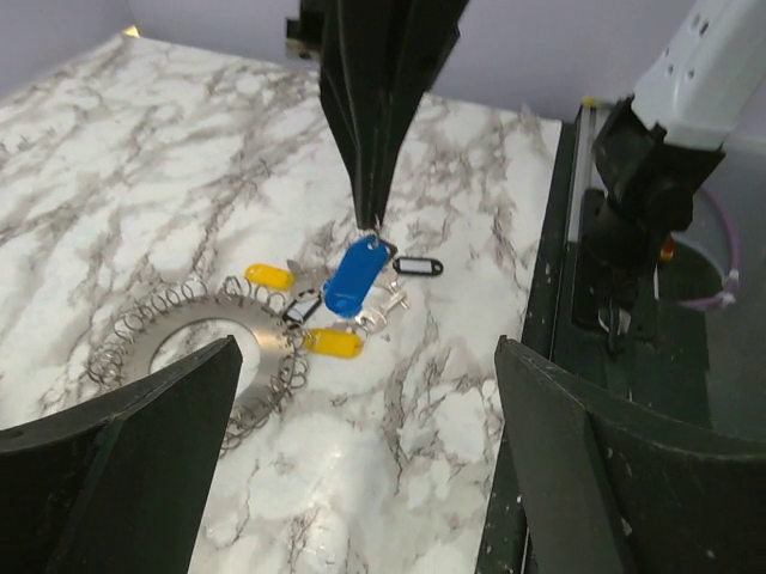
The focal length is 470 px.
Position of the blue tag w.r.t. the fingertips, camera axes x right, y down, z forward, in cm.

(-0.4, -3.6, 8.2)

